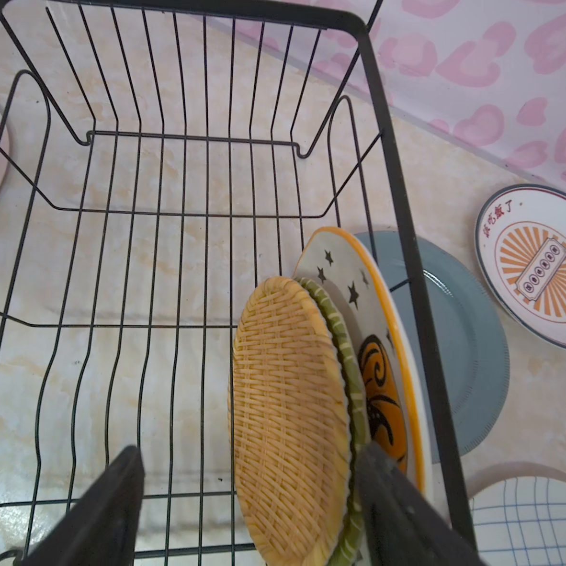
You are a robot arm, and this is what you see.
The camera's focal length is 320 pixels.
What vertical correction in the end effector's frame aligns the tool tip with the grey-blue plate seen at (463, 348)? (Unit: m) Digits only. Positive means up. -0.128
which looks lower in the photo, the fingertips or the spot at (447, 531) the spot at (447, 531)
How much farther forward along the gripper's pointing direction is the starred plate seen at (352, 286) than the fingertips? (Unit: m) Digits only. 0.100
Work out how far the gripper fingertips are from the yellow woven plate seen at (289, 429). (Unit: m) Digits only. 0.124
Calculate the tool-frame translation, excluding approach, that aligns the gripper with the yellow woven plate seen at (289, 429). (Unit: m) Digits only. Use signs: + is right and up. (0.029, -0.087)
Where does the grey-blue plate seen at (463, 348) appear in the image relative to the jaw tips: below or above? above
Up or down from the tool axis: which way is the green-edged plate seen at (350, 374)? down
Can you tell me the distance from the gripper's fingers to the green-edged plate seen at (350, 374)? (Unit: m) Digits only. 0.082
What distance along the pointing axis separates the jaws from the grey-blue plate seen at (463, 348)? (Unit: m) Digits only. 0.212
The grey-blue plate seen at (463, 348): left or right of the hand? right
